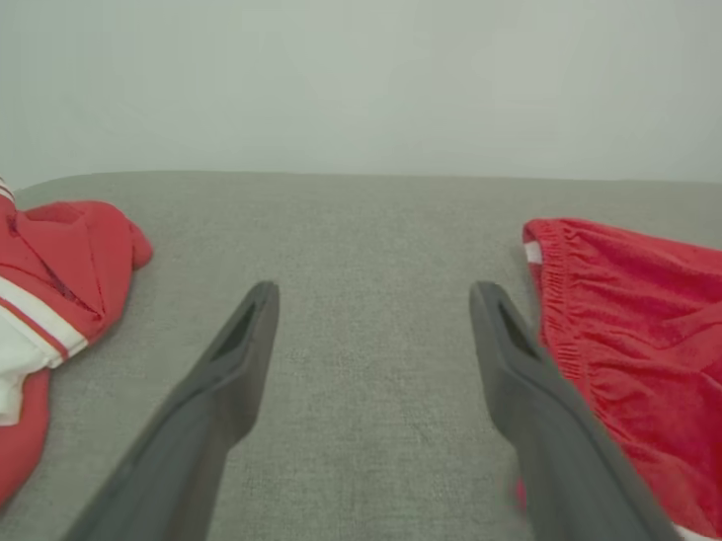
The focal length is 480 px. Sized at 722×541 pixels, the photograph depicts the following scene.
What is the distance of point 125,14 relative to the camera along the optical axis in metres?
0.494

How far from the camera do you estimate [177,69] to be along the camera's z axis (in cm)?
52.5

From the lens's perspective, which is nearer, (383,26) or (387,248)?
(387,248)

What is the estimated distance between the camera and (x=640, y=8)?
519 millimetres

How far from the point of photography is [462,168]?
609 millimetres

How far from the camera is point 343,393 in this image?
23.8cm

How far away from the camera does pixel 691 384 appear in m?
0.214

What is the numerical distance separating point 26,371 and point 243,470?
0.393 ft

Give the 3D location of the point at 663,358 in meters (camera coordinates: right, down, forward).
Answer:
(0.153, 0.045, 0.234)

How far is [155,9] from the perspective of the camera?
49.4 centimetres

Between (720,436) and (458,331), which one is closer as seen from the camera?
(720,436)

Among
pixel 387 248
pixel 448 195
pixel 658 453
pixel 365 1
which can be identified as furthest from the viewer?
pixel 365 1

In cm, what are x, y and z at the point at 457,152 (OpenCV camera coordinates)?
(12.0, -14.8, 59.7)

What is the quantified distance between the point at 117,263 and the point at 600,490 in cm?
29.3

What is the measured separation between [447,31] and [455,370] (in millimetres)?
420

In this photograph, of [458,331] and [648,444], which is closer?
[648,444]

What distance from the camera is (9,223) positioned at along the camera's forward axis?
0.276 meters

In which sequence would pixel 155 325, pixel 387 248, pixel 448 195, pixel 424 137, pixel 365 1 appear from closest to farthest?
pixel 155 325 → pixel 387 248 → pixel 448 195 → pixel 365 1 → pixel 424 137

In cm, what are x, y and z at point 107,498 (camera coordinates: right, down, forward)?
(-3.3, 3.0, 6.0)

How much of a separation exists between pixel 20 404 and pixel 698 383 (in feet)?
1.044

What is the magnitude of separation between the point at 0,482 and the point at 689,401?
29.9 cm

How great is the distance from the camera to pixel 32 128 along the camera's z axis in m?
0.547

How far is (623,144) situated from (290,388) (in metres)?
0.568
